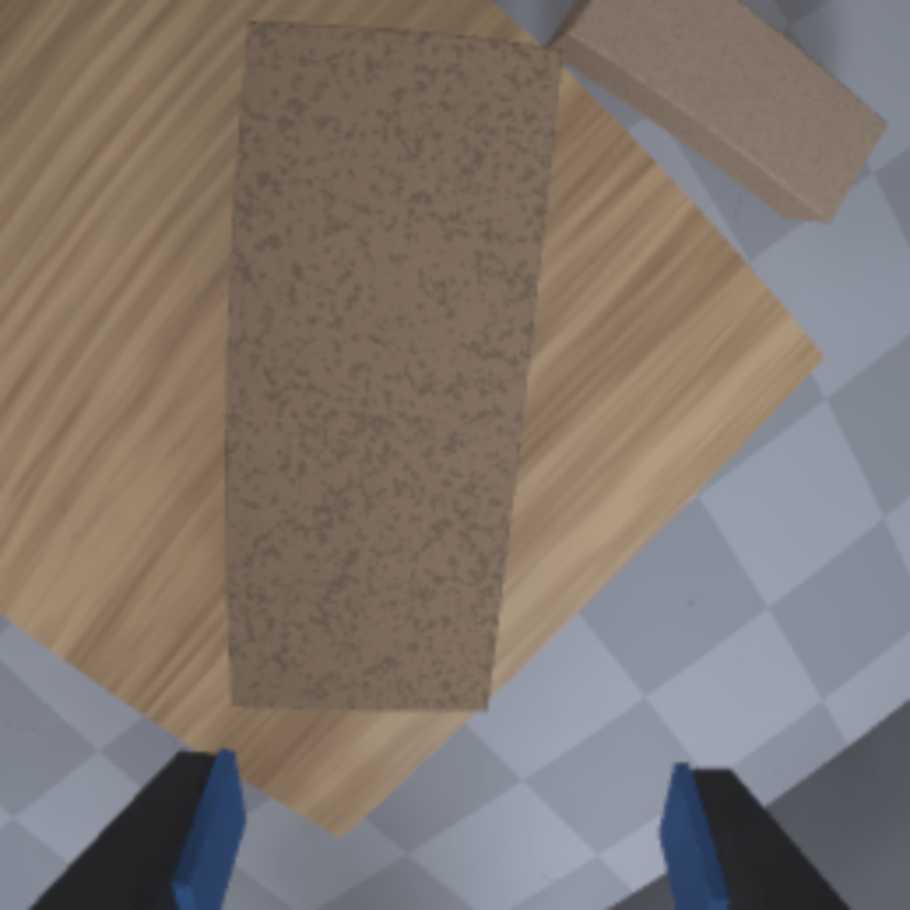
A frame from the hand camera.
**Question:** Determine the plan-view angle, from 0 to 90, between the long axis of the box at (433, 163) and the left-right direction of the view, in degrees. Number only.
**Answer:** 85

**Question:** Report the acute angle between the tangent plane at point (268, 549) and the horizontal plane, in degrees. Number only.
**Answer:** 0

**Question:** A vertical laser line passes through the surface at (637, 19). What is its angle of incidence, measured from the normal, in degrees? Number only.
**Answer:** 0

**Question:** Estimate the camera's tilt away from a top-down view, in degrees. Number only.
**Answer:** 18

